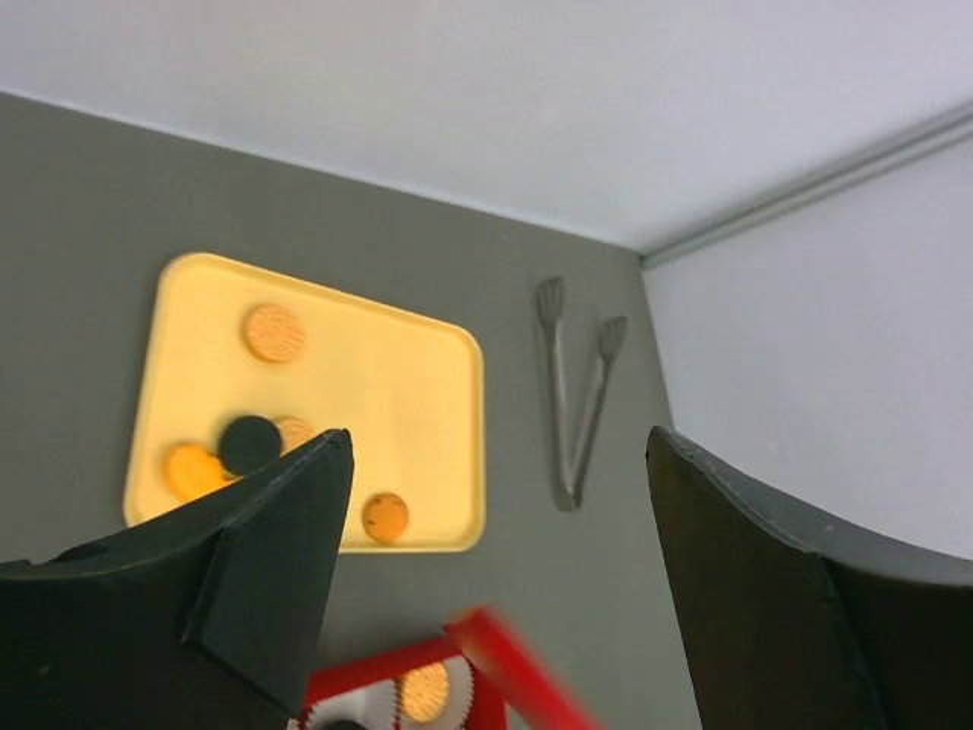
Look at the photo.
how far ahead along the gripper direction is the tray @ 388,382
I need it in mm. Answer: 260 mm.
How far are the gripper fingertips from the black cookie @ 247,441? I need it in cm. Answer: 34.1 cm.
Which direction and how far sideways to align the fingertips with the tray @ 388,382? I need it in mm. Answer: Left by 101 mm.
